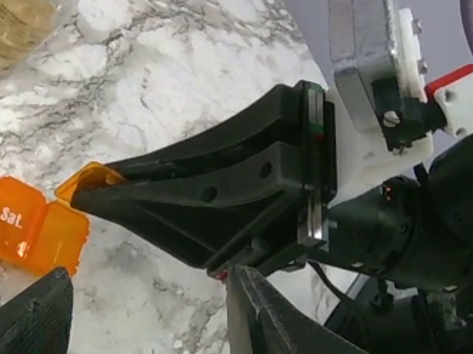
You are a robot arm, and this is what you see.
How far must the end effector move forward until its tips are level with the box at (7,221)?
9.5 cm
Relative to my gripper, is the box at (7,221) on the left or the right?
left
